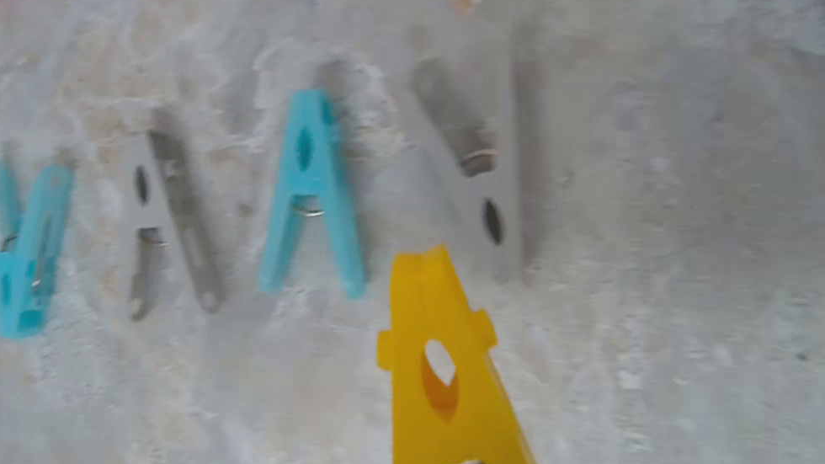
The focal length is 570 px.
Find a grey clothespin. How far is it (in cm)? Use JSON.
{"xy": [161, 209], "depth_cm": 17.2}
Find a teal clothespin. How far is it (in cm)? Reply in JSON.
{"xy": [20, 241], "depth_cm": 19.0}
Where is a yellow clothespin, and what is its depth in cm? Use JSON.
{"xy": [436, 440], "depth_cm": 8.8}
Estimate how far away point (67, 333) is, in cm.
20.0
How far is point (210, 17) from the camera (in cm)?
17.6
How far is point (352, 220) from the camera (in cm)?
16.2
